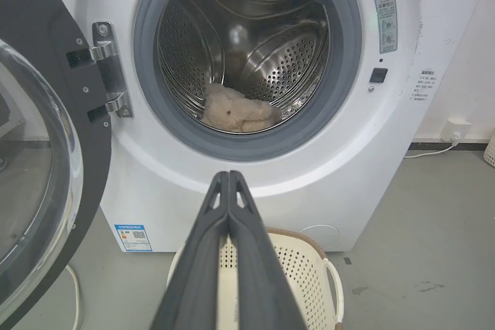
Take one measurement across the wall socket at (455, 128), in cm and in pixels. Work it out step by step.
Real size ≈ 10.9 cm
Edges: (449, 141), (461, 119)
Size in the image = √((461 − 449)² + (141 − 119)²) = 25 px
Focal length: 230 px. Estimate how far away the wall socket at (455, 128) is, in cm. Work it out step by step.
Depth = focal length × real size ÷ size in the image = 230 × 10.9 ÷ 25 = 100.3 cm
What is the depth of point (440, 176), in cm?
91.1
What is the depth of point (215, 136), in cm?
47.8
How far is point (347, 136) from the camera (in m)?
0.412
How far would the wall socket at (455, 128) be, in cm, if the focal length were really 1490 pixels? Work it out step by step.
Depth = focal length × real size ÷ size in the image = 1490 × 10.9 ÷ 25 = 649.6 cm
